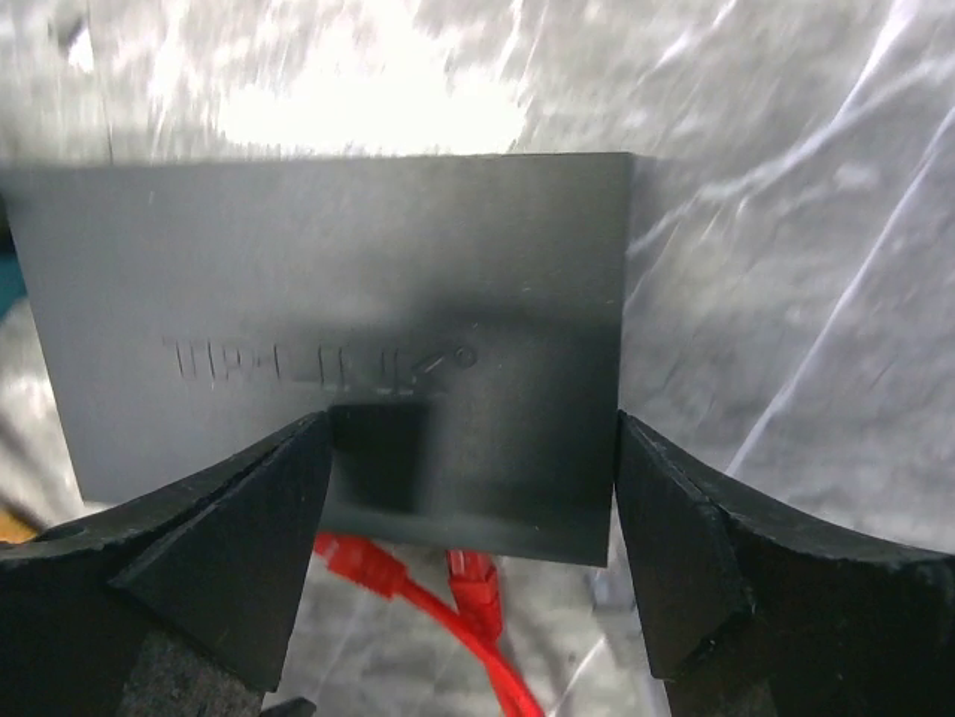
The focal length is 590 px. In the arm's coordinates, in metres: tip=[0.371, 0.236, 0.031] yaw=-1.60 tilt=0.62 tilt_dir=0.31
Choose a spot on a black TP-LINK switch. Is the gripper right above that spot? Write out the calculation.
Black TP-LINK switch: pixel (343, 314)
Where the gripper would land: (468, 428)
Gap right in the picture ≈ -0.029 m
Gap up in the picture ≈ 0.029 m
Picture right, in the arm's axes = (cos(yaw), sin(yaw)) = (cos(-1.60), sin(-1.60)) = (-0.029, -1.000)
Picture up, in the arm's axes = (-sin(yaw), cos(yaw)) = (1.000, -0.029)
Move = gap right × picture right + gap up × picture up = -0.029 × (-0.029, -1.000) + 0.029 × (1.000, -0.029) = (0.030, 0.028) m
New position = tip + move = (0.371, 0.236) + (0.030, 0.028) = (0.401, 0.264) m
Length of the move = √(0.030² + 0.028²) = 0.041 m
Lined up (within 0.02 m)? 0.041 ≥ 0.02, so no
